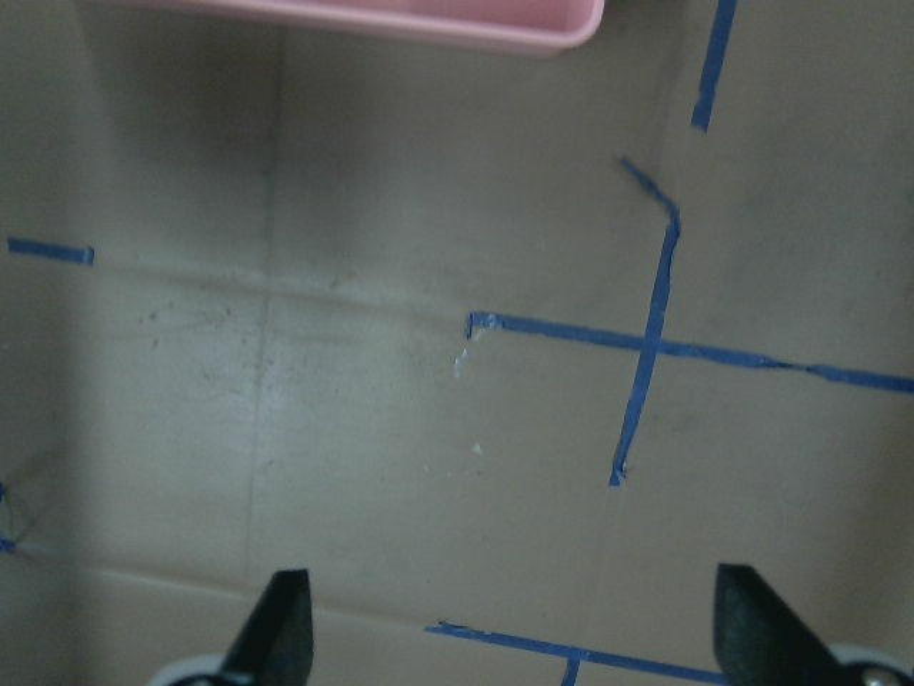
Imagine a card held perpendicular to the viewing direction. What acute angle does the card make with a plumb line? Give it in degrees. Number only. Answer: 74
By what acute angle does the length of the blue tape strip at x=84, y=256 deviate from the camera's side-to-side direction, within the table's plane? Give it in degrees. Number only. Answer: 7
